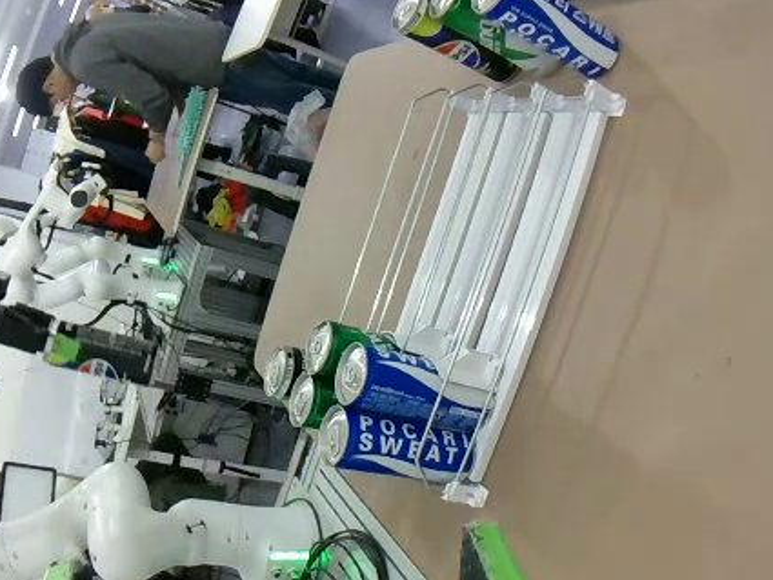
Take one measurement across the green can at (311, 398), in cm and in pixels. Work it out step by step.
True span ≈ 5.0 cm
Edges: (293, 422), (324, 381)
Span in the image = √((324 − 293)² + (422 − 381)²) = 51 px
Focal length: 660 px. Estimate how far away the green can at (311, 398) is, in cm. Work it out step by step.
Depth = focal length × true span ÷ span in the image = 660 × 5.0 ÷ 51 = 64.7 cm
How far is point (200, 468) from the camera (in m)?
2.964
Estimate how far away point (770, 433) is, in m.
0.337
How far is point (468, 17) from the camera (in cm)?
52.8
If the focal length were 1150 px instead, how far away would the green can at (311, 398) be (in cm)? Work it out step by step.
Depth = focal length × true span ÷ span in the image = 1150 × 5.0 ÷ 51 = 112.7 cm
